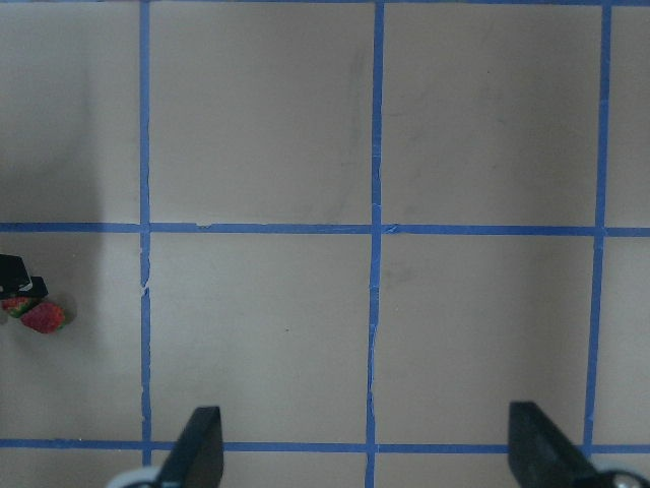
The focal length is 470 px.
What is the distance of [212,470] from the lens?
0.135 meters

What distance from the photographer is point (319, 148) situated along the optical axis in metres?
0.494

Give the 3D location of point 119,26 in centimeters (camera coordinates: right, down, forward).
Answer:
(-21.4, -22.7, 48.6)

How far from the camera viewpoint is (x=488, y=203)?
0.498 metres

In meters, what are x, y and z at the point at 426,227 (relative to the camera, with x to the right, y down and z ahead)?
(0.106, -0.020, 0.499)

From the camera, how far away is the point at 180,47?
1.599ft

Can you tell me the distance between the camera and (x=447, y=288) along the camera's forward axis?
50.3 centimetres

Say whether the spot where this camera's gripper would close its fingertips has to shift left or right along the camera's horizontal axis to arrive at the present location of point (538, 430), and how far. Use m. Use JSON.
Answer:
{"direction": "right", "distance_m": 0.045}

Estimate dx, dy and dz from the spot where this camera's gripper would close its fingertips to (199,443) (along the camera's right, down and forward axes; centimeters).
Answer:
(-4.5, -0.6, -3.8)

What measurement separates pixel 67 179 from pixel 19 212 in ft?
0.206

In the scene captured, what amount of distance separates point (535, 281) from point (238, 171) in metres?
0.337

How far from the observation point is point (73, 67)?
0.488m

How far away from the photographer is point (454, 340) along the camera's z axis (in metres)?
0.506

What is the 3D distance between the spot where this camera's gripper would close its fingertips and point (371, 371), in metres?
0.358

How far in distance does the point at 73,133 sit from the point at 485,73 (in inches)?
17.12

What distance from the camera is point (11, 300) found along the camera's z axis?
0.474 m

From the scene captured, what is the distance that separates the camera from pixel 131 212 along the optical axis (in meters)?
0.498

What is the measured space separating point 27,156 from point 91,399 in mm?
268

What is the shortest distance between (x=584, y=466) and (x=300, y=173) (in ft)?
1.362

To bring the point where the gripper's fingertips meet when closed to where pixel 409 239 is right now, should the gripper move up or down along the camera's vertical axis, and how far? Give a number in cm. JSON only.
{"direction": "up", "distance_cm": 6.5}

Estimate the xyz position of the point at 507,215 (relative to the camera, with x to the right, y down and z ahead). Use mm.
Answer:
(191, -33, 498)

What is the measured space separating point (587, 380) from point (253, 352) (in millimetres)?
363
